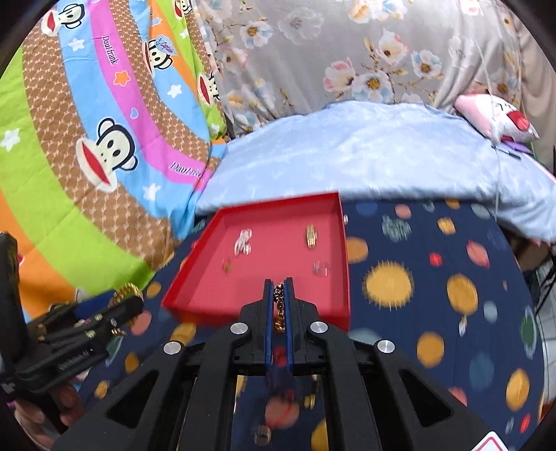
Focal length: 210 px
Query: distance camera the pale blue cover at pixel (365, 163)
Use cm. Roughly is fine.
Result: Roughly 47 centimetres.
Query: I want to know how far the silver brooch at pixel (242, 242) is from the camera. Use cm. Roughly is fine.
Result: Depth: 39 centimetres.
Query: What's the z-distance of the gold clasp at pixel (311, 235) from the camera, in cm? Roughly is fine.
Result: I'd say 35 centimetres.
